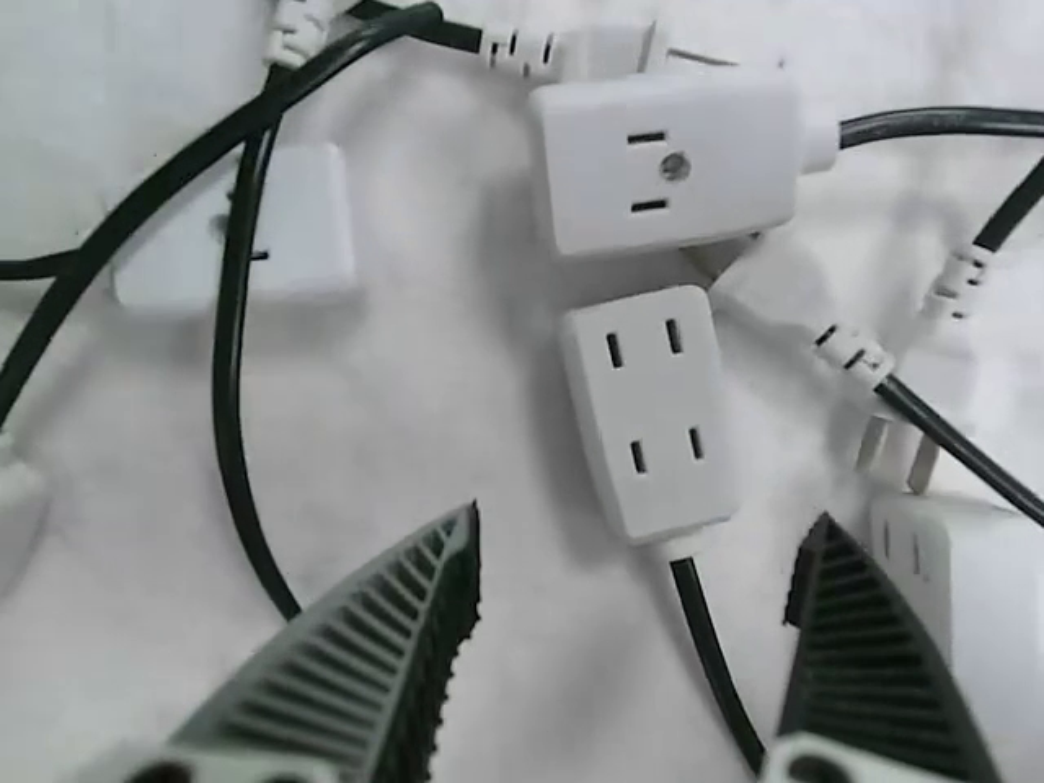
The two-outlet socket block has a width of 2.5 cm.
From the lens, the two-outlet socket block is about 13.2 cm away.
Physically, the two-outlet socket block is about 4.5 cm in length.
